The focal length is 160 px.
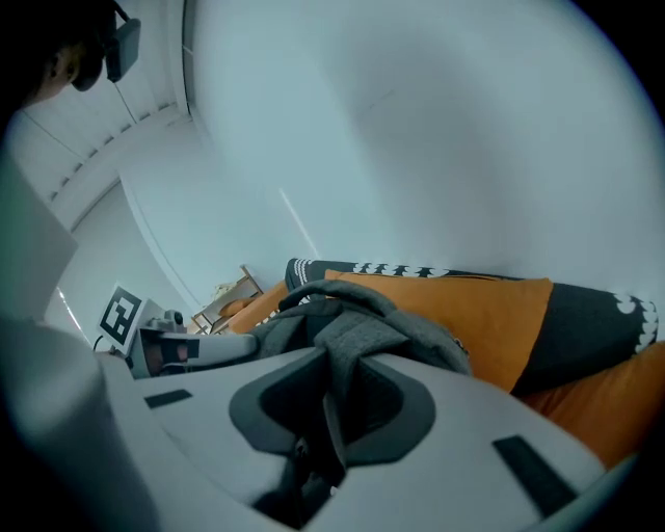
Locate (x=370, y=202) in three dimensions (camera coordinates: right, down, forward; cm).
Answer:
(9.1, -16.5, 37.6)

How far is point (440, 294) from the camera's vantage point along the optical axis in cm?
25.6

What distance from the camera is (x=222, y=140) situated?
863 millimetres

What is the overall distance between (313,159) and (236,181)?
116.2cm

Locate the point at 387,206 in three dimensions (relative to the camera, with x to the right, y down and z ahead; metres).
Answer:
(0.124, -0.144, 0.347)

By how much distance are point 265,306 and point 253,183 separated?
87.7 centimetres

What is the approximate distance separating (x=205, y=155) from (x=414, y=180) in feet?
6.701

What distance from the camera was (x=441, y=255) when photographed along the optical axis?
1.012 ft

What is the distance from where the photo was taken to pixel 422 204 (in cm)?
28.0

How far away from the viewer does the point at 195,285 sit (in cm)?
131.6

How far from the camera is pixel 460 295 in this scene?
227 millimetres

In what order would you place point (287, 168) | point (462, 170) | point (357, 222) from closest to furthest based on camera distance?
point (462, 170)
point (357, 222)
point (287, 168)

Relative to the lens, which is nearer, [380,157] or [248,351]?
[248,351]

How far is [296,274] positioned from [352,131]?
2.920ft

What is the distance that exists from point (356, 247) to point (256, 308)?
94.5 centimetres

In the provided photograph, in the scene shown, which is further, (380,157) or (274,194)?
(274,194)

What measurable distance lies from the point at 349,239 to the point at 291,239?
53.8cm

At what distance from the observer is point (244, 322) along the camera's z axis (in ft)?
3.394

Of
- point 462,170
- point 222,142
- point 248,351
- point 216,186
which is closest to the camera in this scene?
point 248,351

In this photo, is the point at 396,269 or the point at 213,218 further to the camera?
the point at 213,218

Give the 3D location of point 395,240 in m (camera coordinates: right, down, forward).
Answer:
(0.157, -0.068, 0.386)

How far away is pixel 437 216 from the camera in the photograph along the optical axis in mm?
270

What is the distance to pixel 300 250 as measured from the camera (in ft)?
3.110
